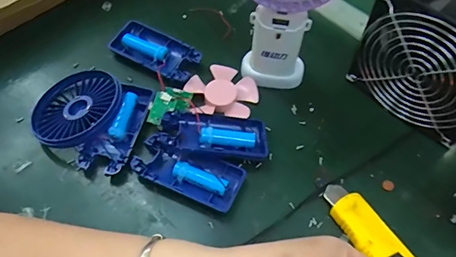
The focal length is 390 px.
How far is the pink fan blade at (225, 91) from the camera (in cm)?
39.0
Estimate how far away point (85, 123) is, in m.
0.348
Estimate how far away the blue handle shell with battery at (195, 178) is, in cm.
34.3
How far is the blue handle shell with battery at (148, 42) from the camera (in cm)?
41.4
